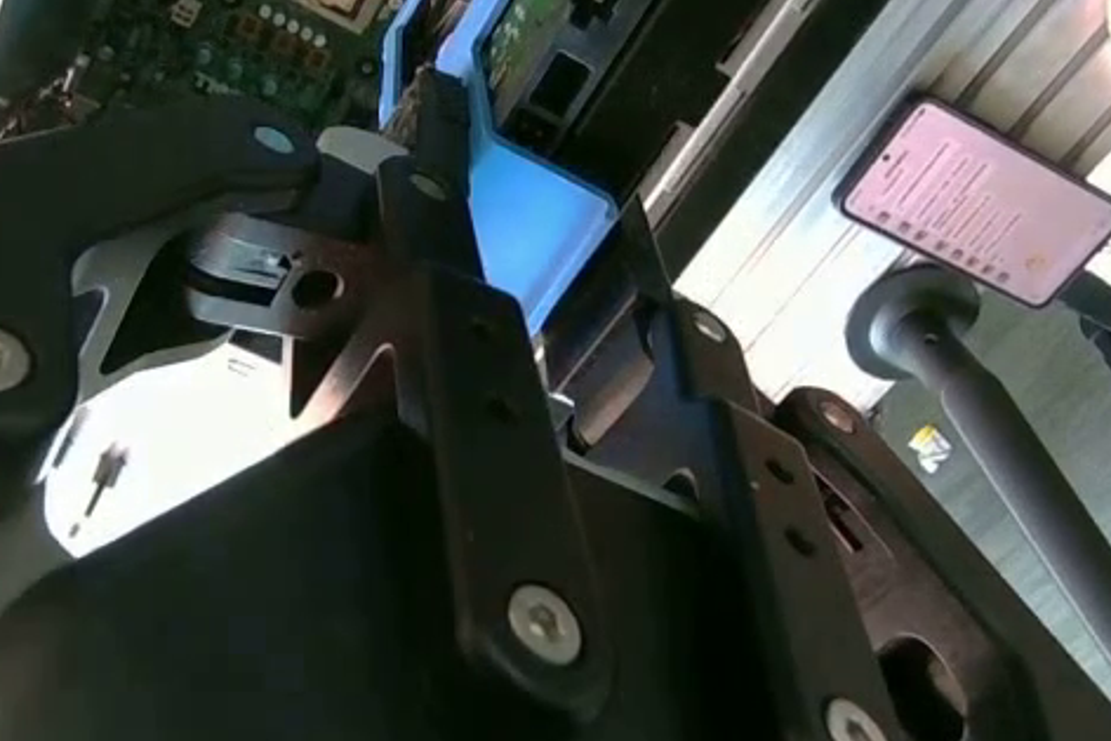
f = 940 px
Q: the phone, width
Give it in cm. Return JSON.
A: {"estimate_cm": 7.7}
